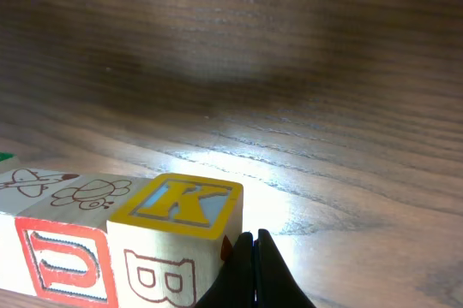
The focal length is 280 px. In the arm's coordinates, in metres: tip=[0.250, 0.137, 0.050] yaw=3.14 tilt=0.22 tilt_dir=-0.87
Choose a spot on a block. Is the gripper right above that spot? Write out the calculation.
Block: pixel (175, 227)
Going straight down, the gripper lands at: (264, 185)
Offset right in the image: about -0.017 m
Offset up in the image: about 0.019 m, ignoring height (the point only appears below the landing spot because of the viewpoint)
Image right, in the arm's axes = (cos(yaw), sin(yaw)) = (cos(3.14), sin(3.14)) = (-1.000, 0.002)
Image up, in the arm's axes = (-sin(yaw), cos(yaw)) = (-0.002, -1.000)
Move = offset right * image right + offset up * image up = -0.017 * (-1.000, 0.002) + 0.019 * (-0.002, -1.000) = (0.017, -0.019) m
Target = tip + move = (0.250, 0.137) + (0.017, -0.019) = (0.267, 0.118) m
Length of the move = sqrt(0.017^2 + (-0.019)^2) = 0.025 m
Lined up (within 0.02 m)? 0.025 >= 0.02, so no
